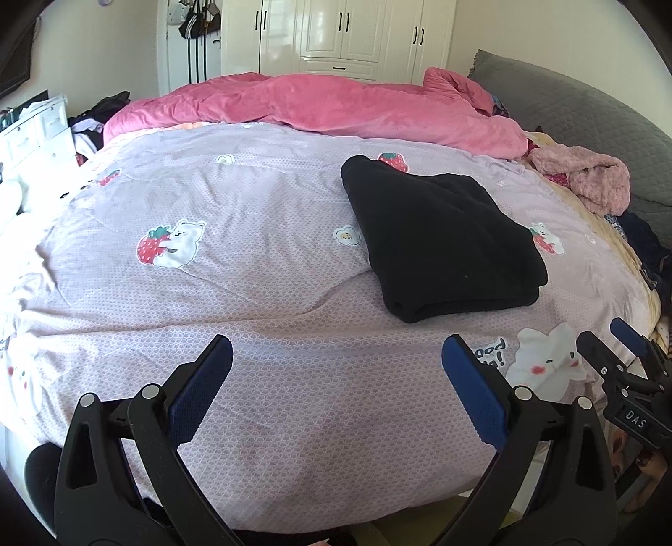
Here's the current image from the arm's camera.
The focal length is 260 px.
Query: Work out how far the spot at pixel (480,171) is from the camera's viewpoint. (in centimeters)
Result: ~51.2 centimeters
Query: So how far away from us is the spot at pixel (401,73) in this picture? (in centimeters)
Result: ~214.7 centimeters
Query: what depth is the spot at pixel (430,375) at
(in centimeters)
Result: ~18.2 centimeters
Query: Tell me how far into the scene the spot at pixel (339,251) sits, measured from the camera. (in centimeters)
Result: ~29.3 centimeters
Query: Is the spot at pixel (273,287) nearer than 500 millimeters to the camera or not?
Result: yep
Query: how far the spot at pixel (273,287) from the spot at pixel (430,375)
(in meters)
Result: ~0.159 meters
